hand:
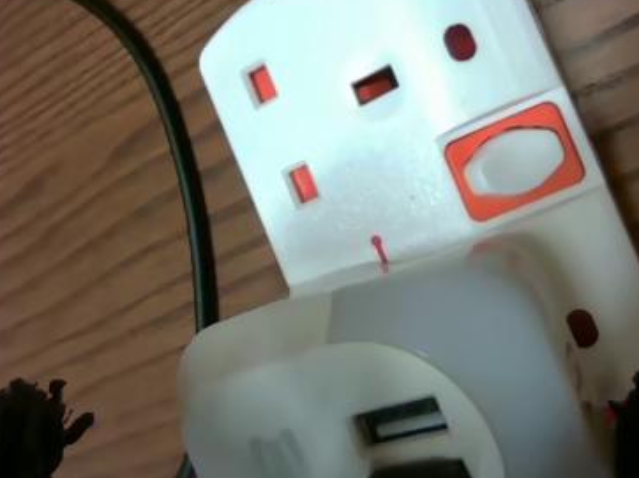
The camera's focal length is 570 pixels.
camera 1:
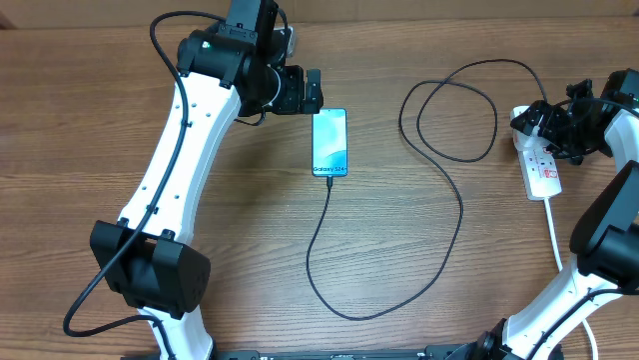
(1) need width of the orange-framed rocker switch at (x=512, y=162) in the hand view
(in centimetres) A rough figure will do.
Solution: The real width of the orange-framed rocker switch at (x=512, y=162) in the hand view is roughly 2cm.
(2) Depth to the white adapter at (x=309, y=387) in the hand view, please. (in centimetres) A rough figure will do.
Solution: The depth of the white adapter at (x=309, y=387) in the hand view is 8cm.
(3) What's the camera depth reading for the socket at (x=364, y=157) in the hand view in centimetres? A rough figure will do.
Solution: The camera is separated from the socket at (x=364, y=157) in the hand view by 11cm.
